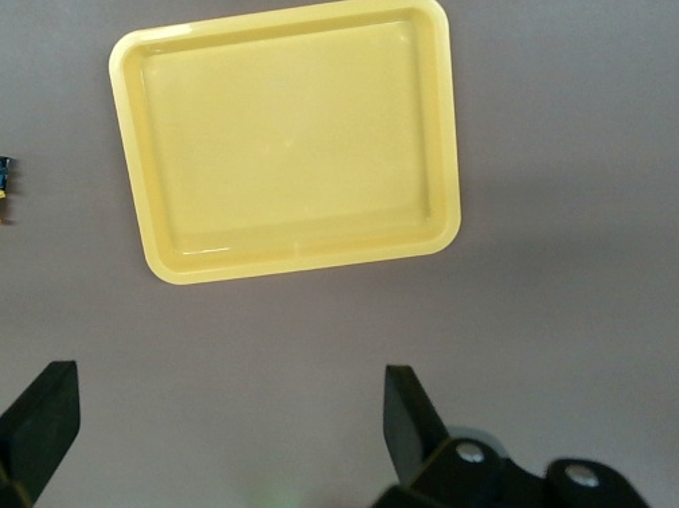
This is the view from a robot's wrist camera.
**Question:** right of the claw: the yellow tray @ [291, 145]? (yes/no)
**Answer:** yes

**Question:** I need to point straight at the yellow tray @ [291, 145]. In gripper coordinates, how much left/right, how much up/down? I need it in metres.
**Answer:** 0.034 m right, then 0.058 m up

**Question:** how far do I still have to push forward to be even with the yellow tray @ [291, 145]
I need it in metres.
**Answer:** 0.397 m

